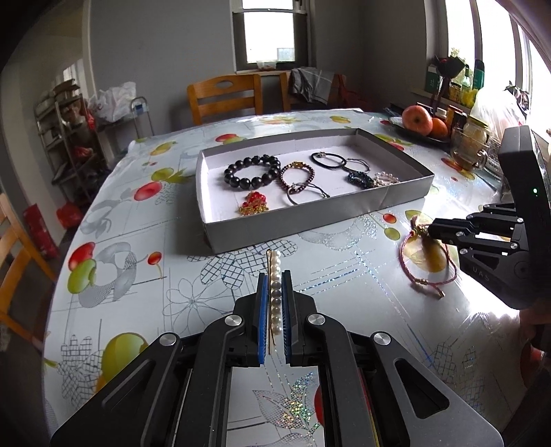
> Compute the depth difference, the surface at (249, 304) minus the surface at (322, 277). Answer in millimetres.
-76 mm.
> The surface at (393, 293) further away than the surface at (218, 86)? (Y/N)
N.
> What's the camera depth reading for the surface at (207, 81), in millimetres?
930 mm.
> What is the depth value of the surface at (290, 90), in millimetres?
1064 mm.
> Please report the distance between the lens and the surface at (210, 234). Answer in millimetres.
174 mm.
